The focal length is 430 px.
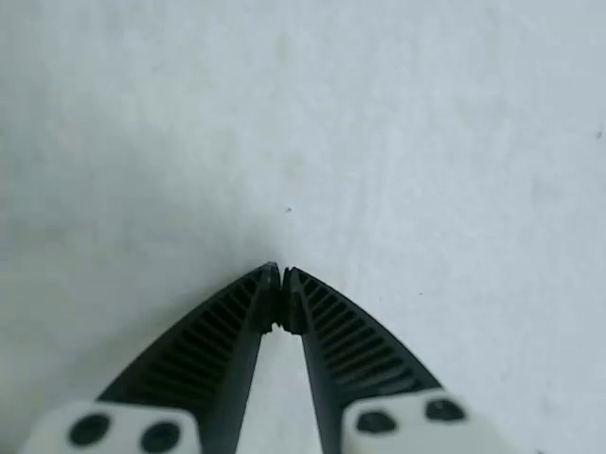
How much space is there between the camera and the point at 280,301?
132 millimetres

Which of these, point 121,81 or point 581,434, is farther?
point 581,434

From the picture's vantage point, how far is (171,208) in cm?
13.8

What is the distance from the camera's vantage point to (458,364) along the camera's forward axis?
0.184m

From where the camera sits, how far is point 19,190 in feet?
0.407

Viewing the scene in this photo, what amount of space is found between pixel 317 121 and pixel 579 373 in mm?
179

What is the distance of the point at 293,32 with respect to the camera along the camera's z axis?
14.2cm

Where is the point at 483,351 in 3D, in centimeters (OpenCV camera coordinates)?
(7.5, 5.4, 18.8)

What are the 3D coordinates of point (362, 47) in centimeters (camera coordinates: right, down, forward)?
(1.8, -6.4, 15.2)

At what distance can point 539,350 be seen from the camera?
19.9cm

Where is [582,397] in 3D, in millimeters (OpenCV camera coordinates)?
(134, 85, 212)

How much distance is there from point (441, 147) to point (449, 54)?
3.5 centimetres

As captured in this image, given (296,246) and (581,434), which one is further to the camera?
(581,434)

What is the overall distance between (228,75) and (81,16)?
4.4cm

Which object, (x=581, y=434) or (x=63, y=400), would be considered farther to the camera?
(x=581, y=434)

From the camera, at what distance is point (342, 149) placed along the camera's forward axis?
155 mm

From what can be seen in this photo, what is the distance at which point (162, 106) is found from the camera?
0.440 ft

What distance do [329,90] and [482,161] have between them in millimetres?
71

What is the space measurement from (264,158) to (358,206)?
0.039 m

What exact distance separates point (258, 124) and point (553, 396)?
188mm

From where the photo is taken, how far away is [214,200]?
142 millimetres
